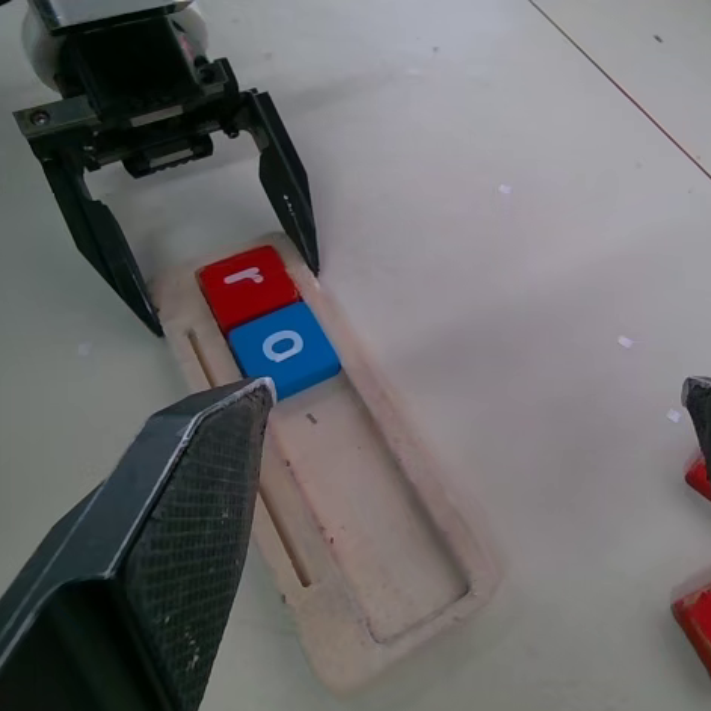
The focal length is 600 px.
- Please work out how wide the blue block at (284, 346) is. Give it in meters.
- 0.032 m.
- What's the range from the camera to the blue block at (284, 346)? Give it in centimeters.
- 21.9 cm.
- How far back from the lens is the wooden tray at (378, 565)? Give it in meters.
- 0.187 m.
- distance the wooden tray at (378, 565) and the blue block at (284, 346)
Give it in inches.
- 3.4 in.
